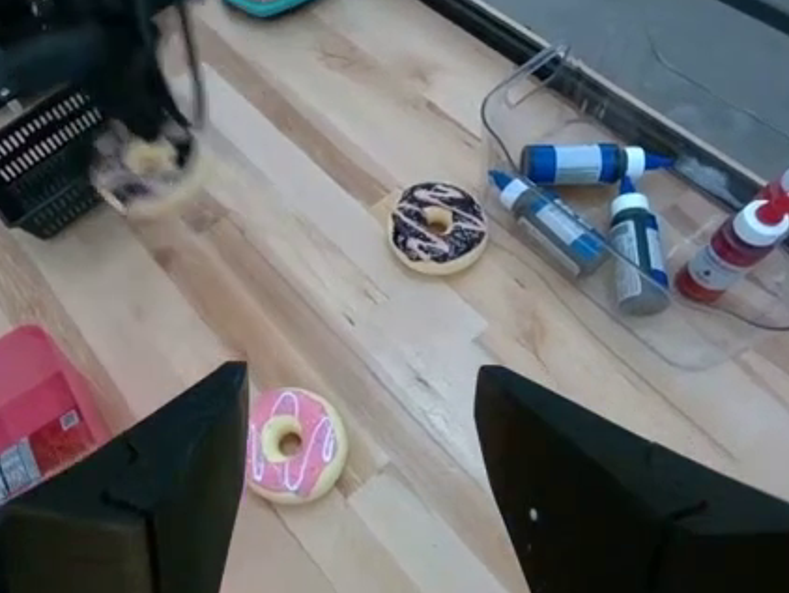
If the chocolate donut at pixel (438, 217) slid into the pink frosted donut at pixel (292, 470), which way would the pink frosted donut at pixel (292, 470) get knocked from the camera's view, right or left?

left

Taking the chocolate donut at pixel (438, 217) as zero, is the gripper's sideways error toward the camera's left or right?

left

